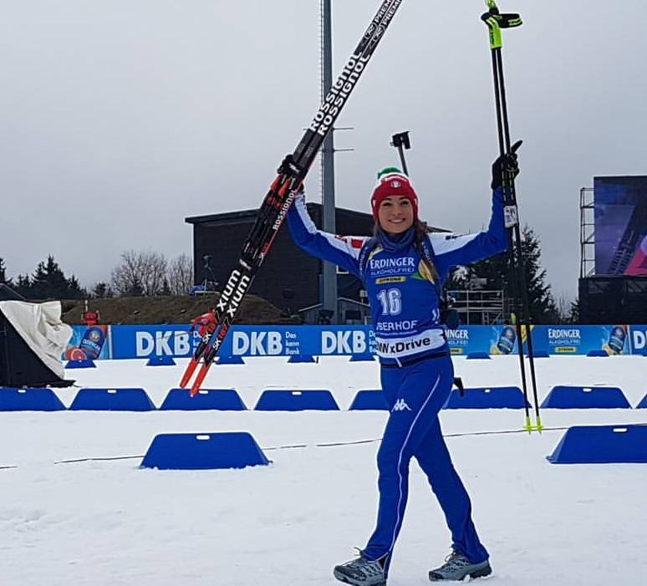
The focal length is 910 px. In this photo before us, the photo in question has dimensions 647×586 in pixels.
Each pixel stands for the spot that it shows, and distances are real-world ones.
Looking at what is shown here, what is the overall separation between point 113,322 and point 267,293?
11.6 meters

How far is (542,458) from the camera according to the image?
715cm

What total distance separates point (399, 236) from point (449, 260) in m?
0.24

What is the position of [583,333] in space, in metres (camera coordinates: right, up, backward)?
(7.96, -1.23, -27.69)

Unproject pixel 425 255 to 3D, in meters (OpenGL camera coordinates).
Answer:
(0.45, 0.16, -3.96)

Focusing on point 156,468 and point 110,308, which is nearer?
point 156,468

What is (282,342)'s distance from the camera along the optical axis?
26750 millimetres

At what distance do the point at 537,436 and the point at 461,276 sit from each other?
153 ft

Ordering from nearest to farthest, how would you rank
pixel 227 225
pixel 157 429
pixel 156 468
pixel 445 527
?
1. pixel 445 527
2. pixel 156 468
3. pixel 157 429
4. pixel 227 225

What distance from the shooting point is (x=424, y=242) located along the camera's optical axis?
3990 mm

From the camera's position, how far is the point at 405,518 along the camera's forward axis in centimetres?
510

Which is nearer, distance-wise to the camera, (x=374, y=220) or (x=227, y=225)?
(x=374, y=220)

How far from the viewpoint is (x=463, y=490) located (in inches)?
154

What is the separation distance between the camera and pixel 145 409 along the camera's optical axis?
37.6ft

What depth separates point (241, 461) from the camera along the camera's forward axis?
6.95 metres

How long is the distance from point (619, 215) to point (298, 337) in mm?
14348

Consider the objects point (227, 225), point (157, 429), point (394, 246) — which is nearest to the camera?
point (394, 246)

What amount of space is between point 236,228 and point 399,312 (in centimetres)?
5236

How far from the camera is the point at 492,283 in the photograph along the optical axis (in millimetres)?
50562

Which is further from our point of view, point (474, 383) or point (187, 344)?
point (187, 344)

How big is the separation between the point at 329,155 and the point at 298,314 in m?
18.3

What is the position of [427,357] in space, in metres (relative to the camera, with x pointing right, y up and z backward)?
(0.44, -0.27, -3.83)

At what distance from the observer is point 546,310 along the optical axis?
183 feet
